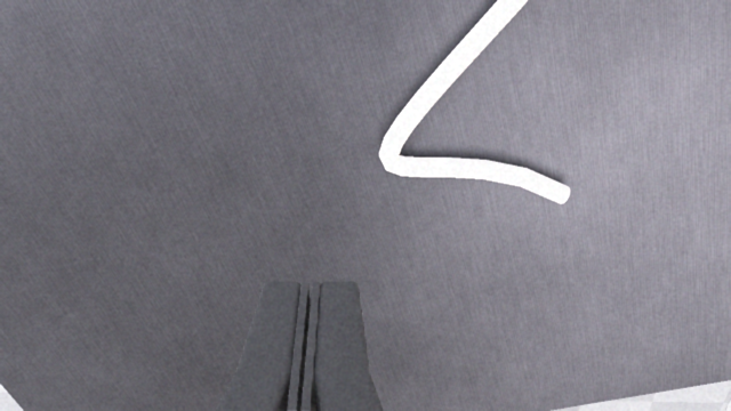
The forward distance from the fingertips along the approach axis to the point at (276, 40) is 0.102 metres.
The forward distance from the fingertips along the approach axis to the point at (467, 291) is 0.096 metres.
The forward distance from the fingertips along the approach axis to the point at (31, 186) is 0.100 metres.
With respect to the gripper tips, the lateral displacement of the point at (31, 186) is 0.103 metres left.
